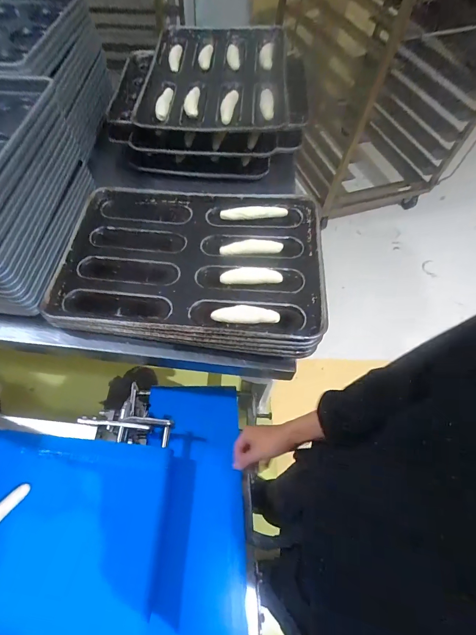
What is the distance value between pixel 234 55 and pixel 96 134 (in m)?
0.633

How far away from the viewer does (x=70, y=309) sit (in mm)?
608

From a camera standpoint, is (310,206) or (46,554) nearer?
(46,554)

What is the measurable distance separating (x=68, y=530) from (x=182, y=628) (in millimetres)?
258

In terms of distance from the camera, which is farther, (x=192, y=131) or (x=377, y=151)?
(x=377, y=151)

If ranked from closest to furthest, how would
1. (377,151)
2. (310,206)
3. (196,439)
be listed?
(196,439), (310,206), (377,151)

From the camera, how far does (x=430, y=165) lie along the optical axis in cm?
214.5

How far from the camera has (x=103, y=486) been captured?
1.895ft

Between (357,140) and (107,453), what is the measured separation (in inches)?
72.18

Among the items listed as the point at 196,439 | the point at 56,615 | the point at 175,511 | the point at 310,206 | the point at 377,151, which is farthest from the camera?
the point at 377,151

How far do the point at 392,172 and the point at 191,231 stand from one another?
1.840 meters

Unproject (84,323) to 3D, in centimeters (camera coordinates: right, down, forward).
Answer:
(-29.1, 1.3, 58.3)

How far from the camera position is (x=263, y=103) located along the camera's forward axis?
3.260 ft

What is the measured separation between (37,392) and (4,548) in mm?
1119

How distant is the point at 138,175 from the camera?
3.140 ft

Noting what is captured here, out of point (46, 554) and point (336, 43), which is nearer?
point (46, 554)

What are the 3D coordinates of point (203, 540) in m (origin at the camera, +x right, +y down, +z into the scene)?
(-0.074, 0.447, 0.617)

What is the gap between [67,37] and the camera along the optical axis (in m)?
0.793

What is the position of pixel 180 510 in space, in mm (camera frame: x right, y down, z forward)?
(-121, 393, 625)

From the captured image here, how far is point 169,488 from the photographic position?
0.631 meters

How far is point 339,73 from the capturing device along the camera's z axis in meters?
2.317

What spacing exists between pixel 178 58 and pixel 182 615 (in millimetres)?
1469

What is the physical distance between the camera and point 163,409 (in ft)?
2.337
